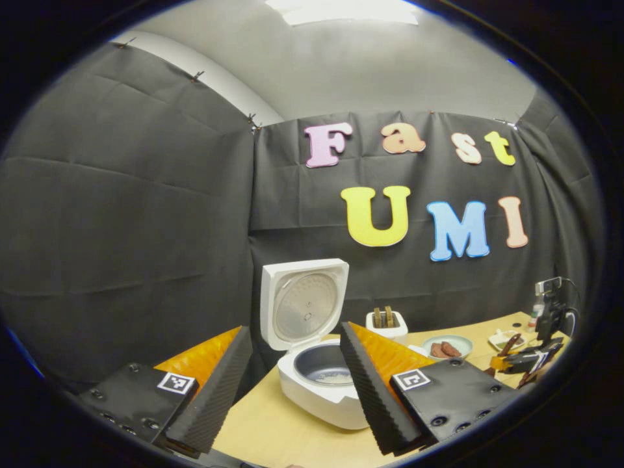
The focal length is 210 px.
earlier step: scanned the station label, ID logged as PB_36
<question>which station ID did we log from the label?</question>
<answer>PB_36</answer>
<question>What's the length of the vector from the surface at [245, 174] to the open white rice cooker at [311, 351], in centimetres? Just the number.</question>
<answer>111.0</answer>
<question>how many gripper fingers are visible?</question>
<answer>two</answer>
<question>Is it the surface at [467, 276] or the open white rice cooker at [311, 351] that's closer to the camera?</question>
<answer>open white rice cooker at [311, 351]</answer>
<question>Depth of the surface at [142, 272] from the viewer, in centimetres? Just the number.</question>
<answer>52.2</answer>
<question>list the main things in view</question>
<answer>A white rice cooker with its lid up, a small white appliance with two slots, a plate of brown food, colorful letters on a black curtain, and two gripper fingers.</answer>
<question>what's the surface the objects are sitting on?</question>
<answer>A light wooden table.</answer>
